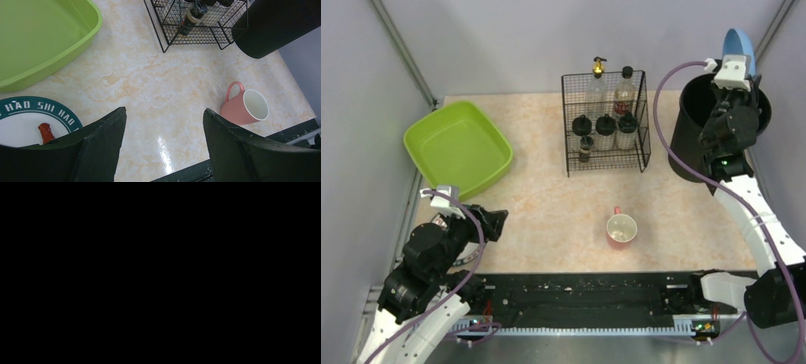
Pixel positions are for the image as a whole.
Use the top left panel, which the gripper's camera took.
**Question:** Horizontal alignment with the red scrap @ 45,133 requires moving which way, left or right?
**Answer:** left

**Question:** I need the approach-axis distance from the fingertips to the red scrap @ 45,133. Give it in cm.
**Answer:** ~4.7cm

